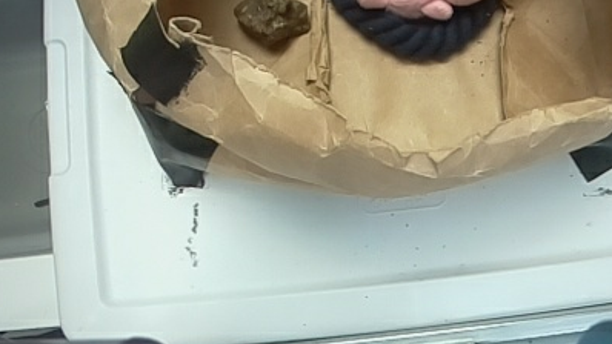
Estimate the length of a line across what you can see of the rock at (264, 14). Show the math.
Physical size: about 3.8 cm
Opposite edges: (241, 2), (302, 34)
Size in pixels = sqrt((302 - 241)^2 + (34 - 2)^2) = 69 px
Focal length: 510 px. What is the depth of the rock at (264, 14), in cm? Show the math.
Depth = focal length * physical size / size in pixels = 510 * 3.8 / 69 = 28.1 cm
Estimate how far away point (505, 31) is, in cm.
28.5
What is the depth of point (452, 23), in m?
0.283
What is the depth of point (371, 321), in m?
0.282
